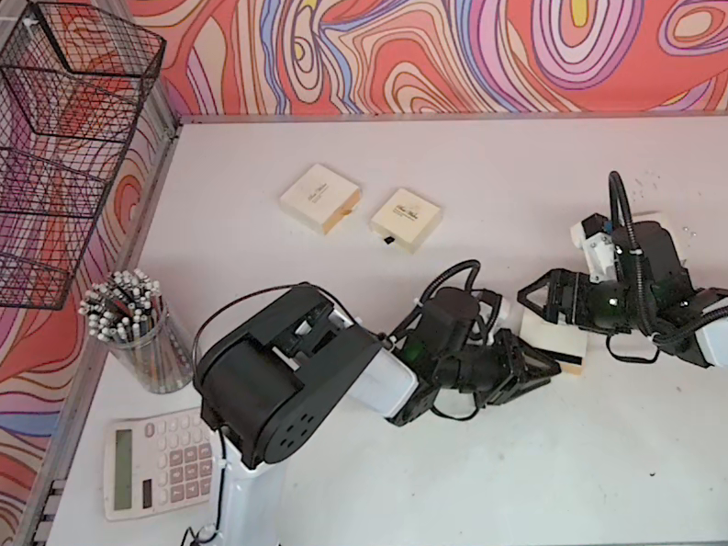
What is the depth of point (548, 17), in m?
1.117
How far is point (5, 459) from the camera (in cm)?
82.6
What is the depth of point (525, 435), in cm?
87.4
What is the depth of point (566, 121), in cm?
126.1
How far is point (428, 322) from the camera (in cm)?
76.7
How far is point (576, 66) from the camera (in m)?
1.187
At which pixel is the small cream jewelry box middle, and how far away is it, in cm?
(405, 219), 104.3 cm
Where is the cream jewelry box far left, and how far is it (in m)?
(322, 197), 1.065 m
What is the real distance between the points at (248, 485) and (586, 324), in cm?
43.3
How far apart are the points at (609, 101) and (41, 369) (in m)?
0.978
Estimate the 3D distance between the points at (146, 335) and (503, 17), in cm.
70.8
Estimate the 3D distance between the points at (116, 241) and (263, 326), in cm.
66.5
